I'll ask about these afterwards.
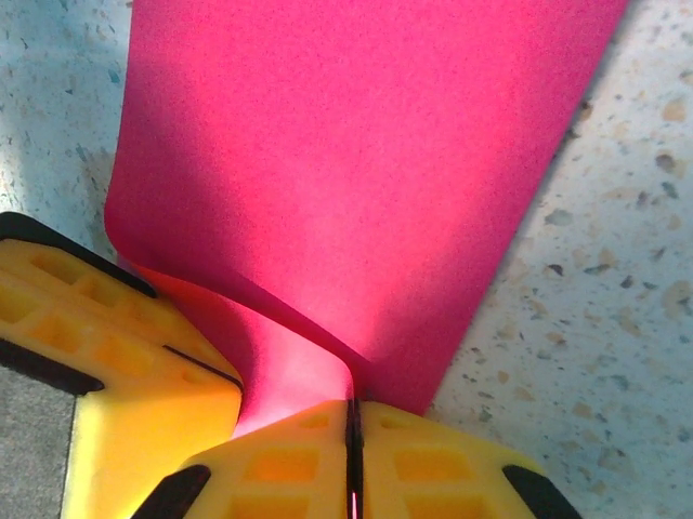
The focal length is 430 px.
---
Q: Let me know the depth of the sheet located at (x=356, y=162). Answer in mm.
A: ~78 mm
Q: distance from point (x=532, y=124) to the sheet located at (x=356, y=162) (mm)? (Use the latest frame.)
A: ~30 mm
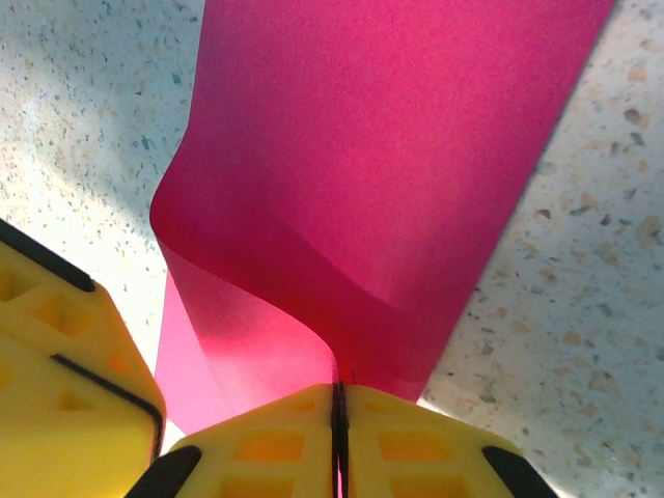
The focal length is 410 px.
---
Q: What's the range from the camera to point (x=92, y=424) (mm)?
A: ~64 mm
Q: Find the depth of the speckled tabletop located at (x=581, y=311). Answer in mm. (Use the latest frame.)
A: ~76 mm
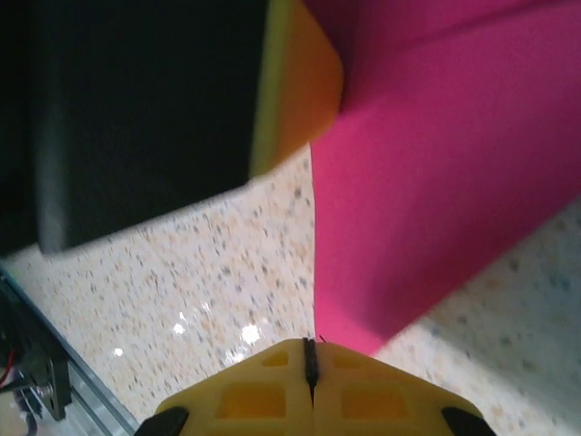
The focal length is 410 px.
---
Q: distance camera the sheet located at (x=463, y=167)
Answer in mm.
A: ~87 mm
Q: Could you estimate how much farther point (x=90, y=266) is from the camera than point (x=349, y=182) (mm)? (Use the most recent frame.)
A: ~128 mm
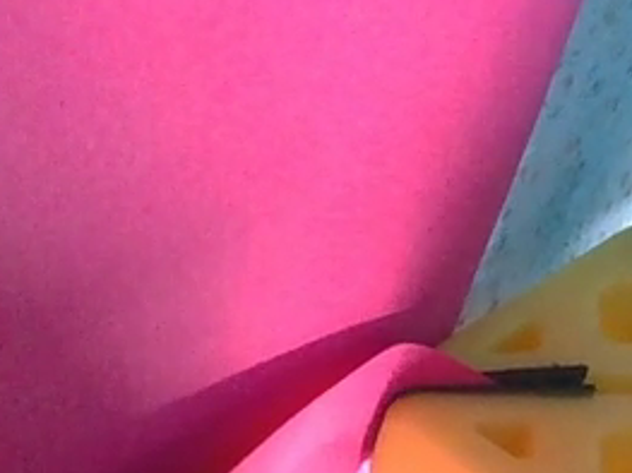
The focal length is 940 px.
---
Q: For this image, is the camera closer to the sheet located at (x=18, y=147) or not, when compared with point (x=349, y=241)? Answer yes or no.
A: yes
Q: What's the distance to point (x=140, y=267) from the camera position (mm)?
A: ~63 mm
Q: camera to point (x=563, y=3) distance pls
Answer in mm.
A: ~104 mm
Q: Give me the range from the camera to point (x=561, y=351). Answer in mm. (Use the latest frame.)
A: ~105 mm
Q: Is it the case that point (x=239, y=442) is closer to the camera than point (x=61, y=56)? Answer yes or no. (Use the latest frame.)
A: no
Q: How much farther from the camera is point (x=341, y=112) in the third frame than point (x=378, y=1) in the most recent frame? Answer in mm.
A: 29 mm
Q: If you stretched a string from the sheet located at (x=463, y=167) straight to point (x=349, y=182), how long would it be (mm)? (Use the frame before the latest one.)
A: ~30 mm
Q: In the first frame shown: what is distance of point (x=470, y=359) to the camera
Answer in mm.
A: ~78 mm
